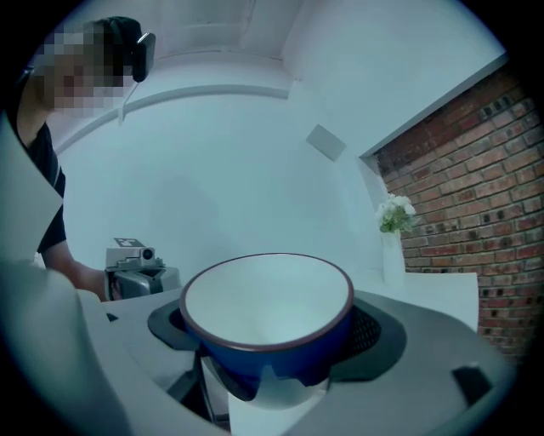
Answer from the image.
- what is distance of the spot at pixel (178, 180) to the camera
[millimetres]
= 466
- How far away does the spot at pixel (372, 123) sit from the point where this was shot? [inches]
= 17.8
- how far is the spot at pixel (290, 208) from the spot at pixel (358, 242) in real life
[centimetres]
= 45.0
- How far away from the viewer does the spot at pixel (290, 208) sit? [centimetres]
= 58.9
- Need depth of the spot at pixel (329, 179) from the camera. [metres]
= 0.693
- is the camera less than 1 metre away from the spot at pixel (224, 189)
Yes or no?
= Yes
